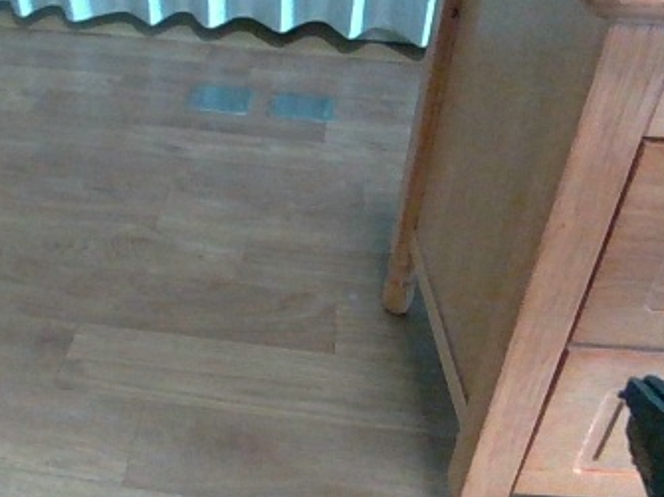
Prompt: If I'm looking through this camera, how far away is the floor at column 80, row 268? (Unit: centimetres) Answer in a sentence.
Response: The floor at column 80, row 268 lies at roughly 102cm from the camera.

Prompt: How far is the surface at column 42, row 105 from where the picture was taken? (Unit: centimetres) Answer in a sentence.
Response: Looking through the camera, the surface at column 42, row 105 is about 145cm away.

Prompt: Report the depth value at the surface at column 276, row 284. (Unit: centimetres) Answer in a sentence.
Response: Along the camera's viewing axis, the surface at column 276, row 284 is 105cm out.

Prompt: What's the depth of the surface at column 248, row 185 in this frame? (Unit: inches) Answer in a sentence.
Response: From the lens, the surface at column 248, row 185 is about 50in away.

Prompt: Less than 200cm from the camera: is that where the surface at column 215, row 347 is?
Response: Yes.

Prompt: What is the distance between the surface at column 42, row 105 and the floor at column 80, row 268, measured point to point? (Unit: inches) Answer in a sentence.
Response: The estimated distance from the floor at column 80, row 268 to the surface at column 42, row 105 is 22in.

